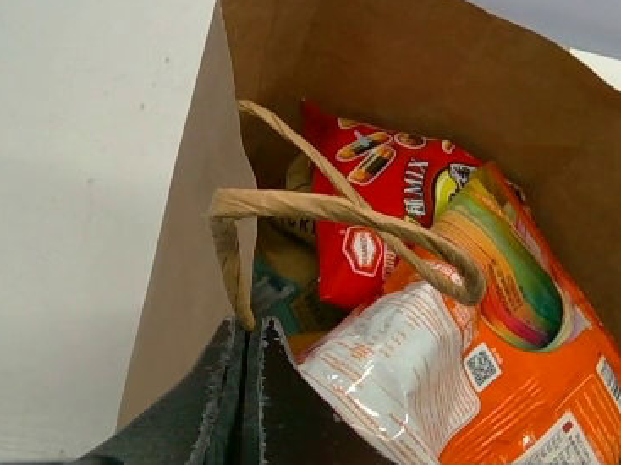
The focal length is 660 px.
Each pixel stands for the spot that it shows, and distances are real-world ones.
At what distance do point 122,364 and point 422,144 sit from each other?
0.270 m

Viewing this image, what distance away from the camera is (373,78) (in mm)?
268

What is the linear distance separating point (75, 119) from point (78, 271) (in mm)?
142

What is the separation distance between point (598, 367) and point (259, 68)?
6.58 inches

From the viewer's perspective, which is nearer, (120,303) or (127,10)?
(120,303)

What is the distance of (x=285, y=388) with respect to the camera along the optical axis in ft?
0.334

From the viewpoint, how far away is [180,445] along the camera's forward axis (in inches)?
3.17

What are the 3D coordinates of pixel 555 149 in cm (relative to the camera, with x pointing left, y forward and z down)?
(-9.9, 26.8, -3.4)

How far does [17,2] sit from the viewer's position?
58.5 cm

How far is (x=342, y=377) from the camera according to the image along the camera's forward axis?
17.4 centimetres

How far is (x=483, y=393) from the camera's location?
20.8 cm

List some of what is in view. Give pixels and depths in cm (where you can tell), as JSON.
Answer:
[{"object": "handle", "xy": [330, 210]}, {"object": "red packet", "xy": [390, 185], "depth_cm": 25.2}, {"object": "orange packet", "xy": [533, 379], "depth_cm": 22.0}]

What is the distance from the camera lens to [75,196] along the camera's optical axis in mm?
497

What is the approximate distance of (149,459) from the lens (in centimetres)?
7.5

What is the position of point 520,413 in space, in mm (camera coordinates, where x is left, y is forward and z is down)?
(-67, 213, 58)

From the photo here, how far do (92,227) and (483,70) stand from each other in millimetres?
332

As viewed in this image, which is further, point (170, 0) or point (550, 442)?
point (170, 0)

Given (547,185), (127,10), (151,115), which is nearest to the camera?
(547,185)
